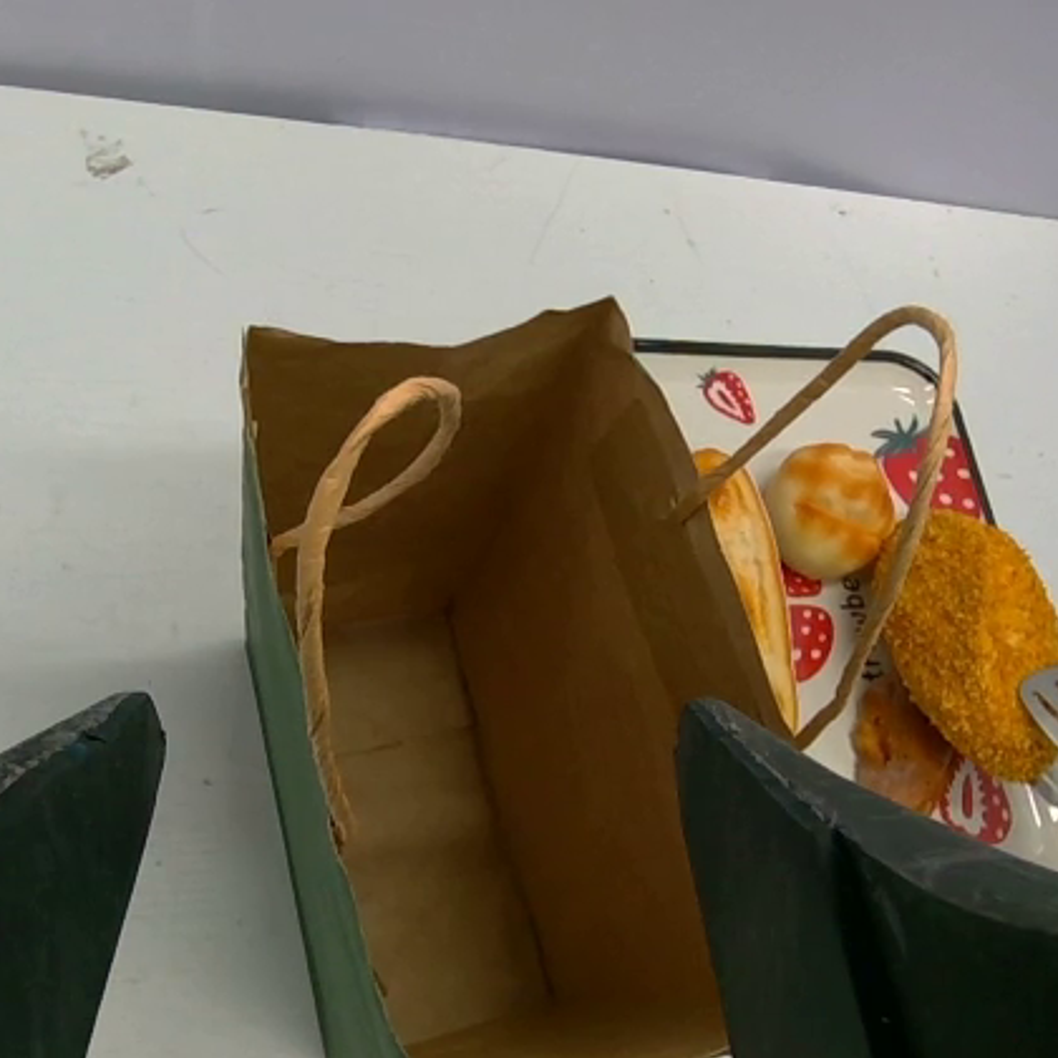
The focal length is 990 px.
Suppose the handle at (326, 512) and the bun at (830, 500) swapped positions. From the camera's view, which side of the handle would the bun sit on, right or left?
Left
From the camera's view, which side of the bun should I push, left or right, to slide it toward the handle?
Right
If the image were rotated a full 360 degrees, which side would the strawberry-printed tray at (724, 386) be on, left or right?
Right
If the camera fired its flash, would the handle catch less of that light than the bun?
No
